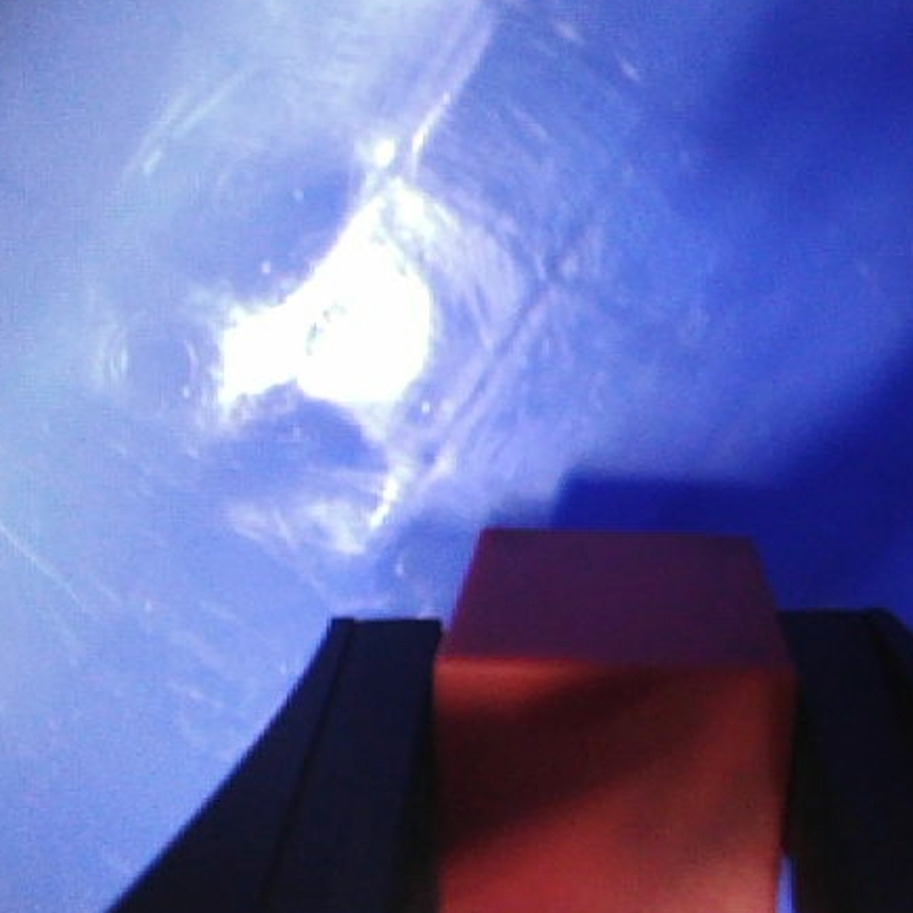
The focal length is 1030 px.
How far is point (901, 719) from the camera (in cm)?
9.3
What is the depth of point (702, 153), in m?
0.159
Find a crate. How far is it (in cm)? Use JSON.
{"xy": [357, 336], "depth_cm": 16.2}
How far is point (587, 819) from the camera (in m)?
0.095
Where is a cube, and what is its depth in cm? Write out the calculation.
Position in the image: (614, 744)
Opposite edges: (434, 736), (790, 736)
Size in pixels = 790 - 434 = 356 px
Actual size ≈ 3.2 cm
Distance from the camera = focal length * actual size / size in pixels = 1030 * 3.2 / 356 = 9.3 cm
